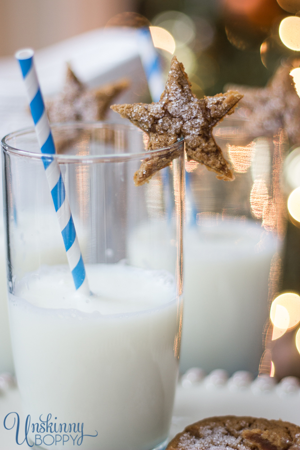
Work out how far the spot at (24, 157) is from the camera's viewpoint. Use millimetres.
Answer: 287 mm.
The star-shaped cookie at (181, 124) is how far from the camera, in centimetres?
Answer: Somewhere near 28.8 cm.
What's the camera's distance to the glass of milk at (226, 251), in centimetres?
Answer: Depth: 36.8 cm.
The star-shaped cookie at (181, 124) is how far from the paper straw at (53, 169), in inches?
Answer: Close to 2.1 in.
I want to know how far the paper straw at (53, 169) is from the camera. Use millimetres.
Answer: Approximately 281 mm.
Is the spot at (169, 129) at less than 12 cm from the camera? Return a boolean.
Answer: False
